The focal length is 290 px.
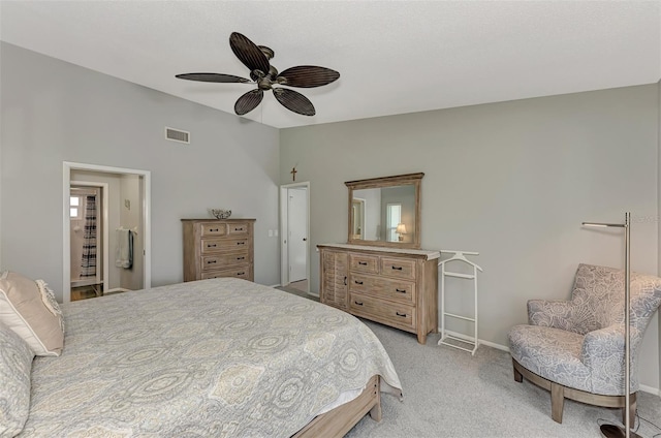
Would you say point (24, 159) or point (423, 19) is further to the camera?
point (24, 159)

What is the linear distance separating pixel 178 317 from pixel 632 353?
3.11m

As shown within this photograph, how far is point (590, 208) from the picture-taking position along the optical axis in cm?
269

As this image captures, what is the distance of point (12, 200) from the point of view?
2.82 meters

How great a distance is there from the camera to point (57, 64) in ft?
10.0

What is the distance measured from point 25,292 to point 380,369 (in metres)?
2.08

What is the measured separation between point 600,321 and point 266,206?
460cm

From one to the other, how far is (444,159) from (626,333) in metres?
2.28

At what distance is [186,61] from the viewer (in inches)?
111

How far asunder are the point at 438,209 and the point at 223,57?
2.86 meters

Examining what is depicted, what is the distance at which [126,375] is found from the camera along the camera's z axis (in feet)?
4.10

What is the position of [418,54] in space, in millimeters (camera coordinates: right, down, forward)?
(739, -1378, 2414)

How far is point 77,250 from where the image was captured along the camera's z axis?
19.1ft

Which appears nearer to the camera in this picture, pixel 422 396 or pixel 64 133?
pixel 422 396

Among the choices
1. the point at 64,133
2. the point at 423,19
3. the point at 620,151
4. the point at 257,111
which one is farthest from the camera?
the point at 257,111

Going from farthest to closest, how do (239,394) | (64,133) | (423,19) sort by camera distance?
(64,133)
(423,19)
(239,394)

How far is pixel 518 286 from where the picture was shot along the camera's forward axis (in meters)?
3.06

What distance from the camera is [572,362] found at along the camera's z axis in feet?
6.50

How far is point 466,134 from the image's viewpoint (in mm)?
3363

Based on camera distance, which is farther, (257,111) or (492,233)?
(257,111)

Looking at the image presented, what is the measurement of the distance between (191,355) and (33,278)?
275cm

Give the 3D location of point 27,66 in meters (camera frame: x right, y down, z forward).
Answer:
(-3.03, -1.52, 2.88)

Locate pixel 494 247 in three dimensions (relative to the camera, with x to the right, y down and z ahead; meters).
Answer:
(1.82, 0.31, 3.20)
